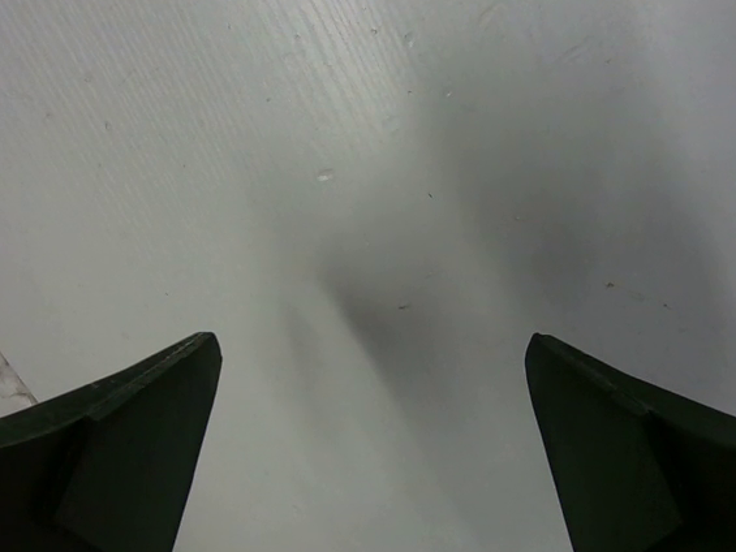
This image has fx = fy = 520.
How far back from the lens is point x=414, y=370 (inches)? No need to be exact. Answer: 8 inches or so.
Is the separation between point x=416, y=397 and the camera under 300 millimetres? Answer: Yes.
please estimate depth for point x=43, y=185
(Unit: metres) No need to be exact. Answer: It's about 0.21 metres away.
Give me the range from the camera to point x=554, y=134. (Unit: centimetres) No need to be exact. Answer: It's roughly 14 centimetres from the lens.
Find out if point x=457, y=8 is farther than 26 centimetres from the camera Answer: No.
